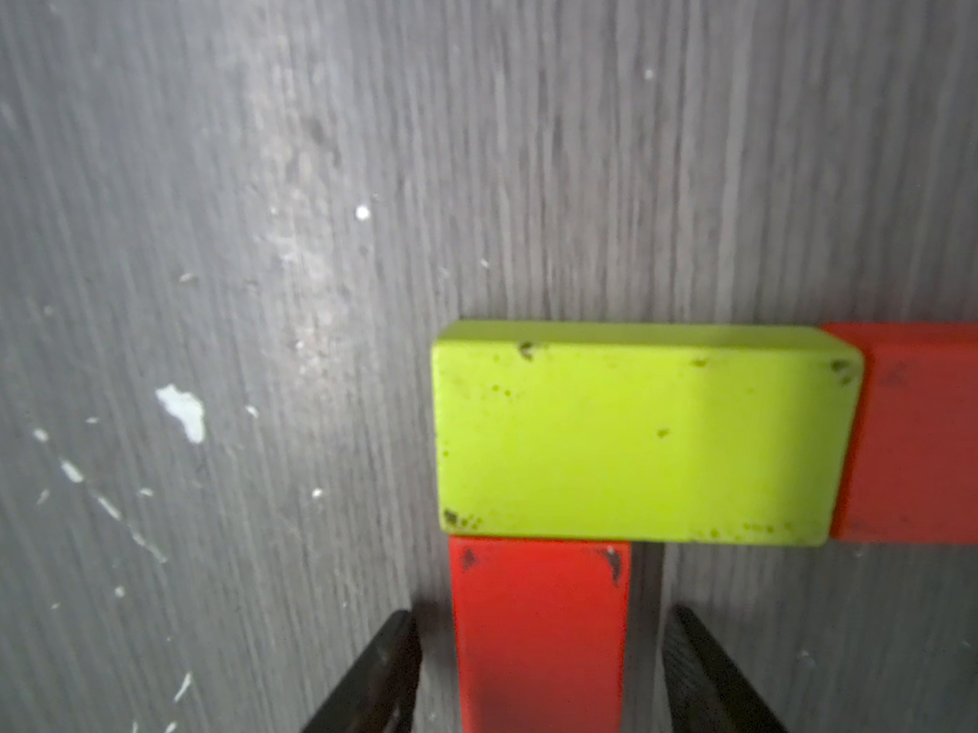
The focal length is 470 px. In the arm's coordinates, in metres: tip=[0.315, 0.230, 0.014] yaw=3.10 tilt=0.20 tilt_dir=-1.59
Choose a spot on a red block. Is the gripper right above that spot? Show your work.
Red block: pixel (539, 595)
Spot straight below the gripper: (552, 632)
Gap right in the image ≈ -0.002 m
Gap up in the image ≈ 0.021 m
Image right, in the arm's axes = (cos(yaw), sin(yaw)) = (cos(3.10), sin(3.10)) = (-0.999, 0.042)
Image up, in the arm's axes = (-sin(yaw), cos(yaw)) = (-0.042, -0.999)
Move = gap right × image right + gap up × image up = -0.002 × (-0.999, 0.042) + 0.021 × (-0.042, -0.999) = (0.001, -0.021) m
Goal = tip + move = (0.315, 0.230) + (0.001, -0.021) = (0.316, 0.209) m
Length of the move = √(0.001² + (-0.021)²) = 0.021 m
Lined up (within 0.02 m)? 0.021 ≥ 0.02, so no
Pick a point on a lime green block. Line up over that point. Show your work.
Lime green block: pixel (613, 431)
Spot straight below the gripper: (552, 632)
Gap right in the image ≈ 0.008 m
Gap up in the image ≈ 0.048 m
Image right, in the arm's axes = (cos(yaw), sin(yaw)) = (cos(3.10), sin(3.10)) = (-0.999, 0.042)
Image up, in the arm's axes = (-sin(yaw), cos(yaw)) = (-0.042, -0.999)
Move = gap right × image right + gap up × image up = 0.008 × (-0.999, 0.042) + 0.048 × (-0.042, -0.999) = (-0.010, -0.048) m
Goal = tip + move = (0.315, 0.230) + (-0.010, -0.048) = (0.305, 0.182) m
Length of the move = √((-0.010)² + (-0.048)²) = 0.049 m
Already lined up (within 0.02 m)? 0.049 ≥ 0.02, so no
